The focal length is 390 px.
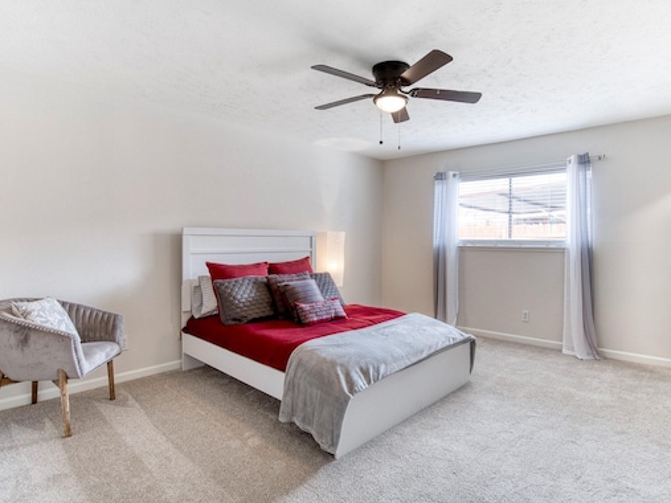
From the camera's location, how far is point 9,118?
2946mm

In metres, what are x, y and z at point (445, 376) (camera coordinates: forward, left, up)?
(2.99, -0.86, -0.97)

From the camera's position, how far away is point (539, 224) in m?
4.43

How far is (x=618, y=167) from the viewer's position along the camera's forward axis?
3.81m

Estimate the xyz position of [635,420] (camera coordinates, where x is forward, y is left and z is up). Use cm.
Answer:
(258, -206, -115)

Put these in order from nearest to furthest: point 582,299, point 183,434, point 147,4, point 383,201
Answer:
point 147,4, point 183,434, point 582,299, point 383,201

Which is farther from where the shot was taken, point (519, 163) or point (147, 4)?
point (519, 163)

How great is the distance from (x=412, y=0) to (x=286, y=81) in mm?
1314

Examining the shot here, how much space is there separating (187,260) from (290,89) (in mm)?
1813

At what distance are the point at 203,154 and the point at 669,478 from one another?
4.19 meters

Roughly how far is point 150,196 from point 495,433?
334 cm

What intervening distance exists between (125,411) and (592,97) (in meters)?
4.40

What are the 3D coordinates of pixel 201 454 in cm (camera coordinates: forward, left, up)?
(230, 76, -116)

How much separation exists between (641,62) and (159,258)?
13.4ft

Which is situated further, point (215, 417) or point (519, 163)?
point (519, 163)

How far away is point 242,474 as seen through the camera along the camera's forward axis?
210 centimetres

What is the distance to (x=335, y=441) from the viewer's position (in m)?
2.17

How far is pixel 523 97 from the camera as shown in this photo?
3198mm

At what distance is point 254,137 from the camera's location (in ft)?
14.1

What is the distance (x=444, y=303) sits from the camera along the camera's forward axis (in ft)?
16.5

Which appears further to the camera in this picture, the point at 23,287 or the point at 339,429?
the point at 23,287

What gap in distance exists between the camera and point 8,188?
295 centimetres

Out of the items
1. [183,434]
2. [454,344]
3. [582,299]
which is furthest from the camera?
[582,299]
